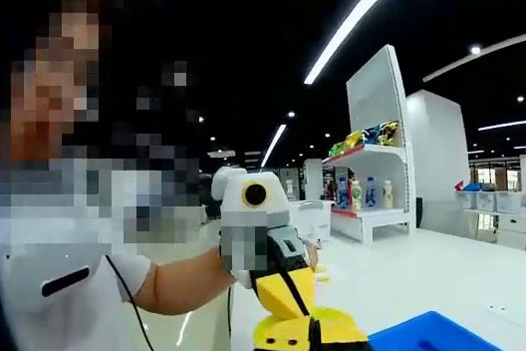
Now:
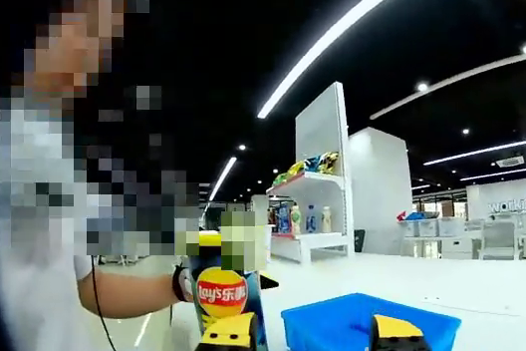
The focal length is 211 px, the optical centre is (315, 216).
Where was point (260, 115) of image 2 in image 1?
[307, 81]
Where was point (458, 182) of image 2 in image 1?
[512, 150]
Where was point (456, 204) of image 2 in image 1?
[509, 172]
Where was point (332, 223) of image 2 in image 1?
[393, 199]
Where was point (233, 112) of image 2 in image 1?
[278, 80]
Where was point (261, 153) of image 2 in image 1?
[311, 118]
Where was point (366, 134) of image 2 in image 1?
[419, 97]
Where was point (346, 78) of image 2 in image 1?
[395, 39]
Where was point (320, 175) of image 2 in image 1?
[380, 148]
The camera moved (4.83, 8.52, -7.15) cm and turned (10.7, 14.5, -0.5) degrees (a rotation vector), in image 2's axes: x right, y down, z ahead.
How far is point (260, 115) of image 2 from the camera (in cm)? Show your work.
Match in image 1: (307, 81)
Lens distortion: too large to triangulate
Depth by eye ≈ 264.9 cm
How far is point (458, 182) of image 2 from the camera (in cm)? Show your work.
Match in image 1: (512, 150)
Lens distortion: too large to triangulate
Depth by eye ≈ 534.3 cm
